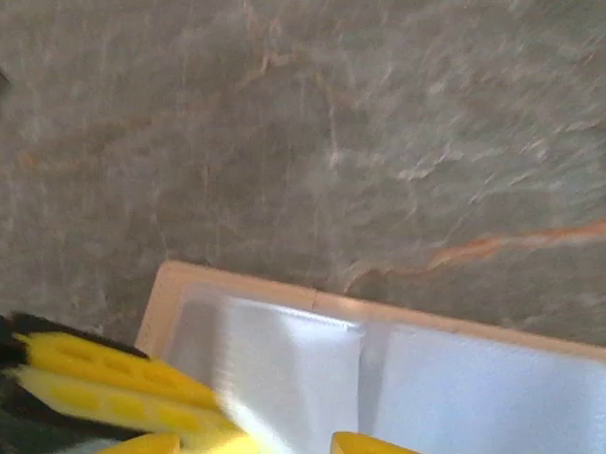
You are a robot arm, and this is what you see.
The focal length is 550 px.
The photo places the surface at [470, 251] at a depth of seventeen centimetres.
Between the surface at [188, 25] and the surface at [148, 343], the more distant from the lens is the surface at [188, 25].
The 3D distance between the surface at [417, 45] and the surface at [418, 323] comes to ten centimetres.
